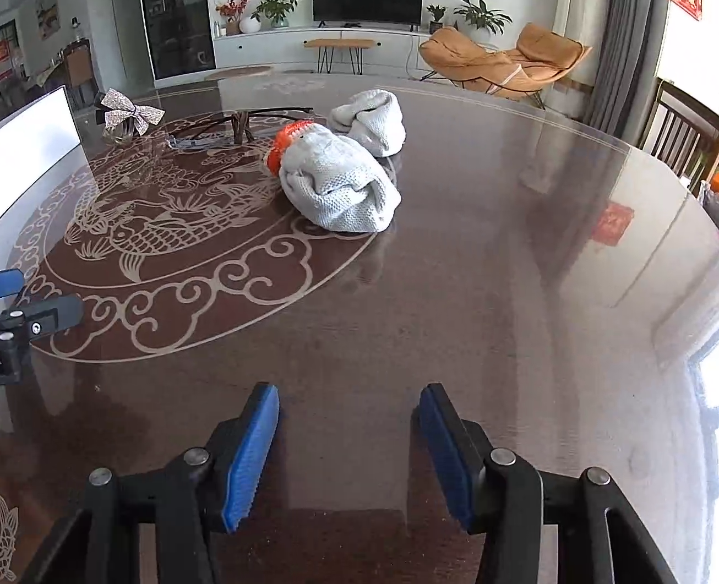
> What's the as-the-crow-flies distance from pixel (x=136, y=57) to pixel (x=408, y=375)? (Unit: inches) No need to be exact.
196
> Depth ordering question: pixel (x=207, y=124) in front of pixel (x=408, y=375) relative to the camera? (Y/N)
N
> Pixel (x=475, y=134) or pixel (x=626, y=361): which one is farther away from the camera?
pixel (x=475, y=134)
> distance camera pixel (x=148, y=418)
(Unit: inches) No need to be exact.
4
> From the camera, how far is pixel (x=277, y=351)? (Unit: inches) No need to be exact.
5
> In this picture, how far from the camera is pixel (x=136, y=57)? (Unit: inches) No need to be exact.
112
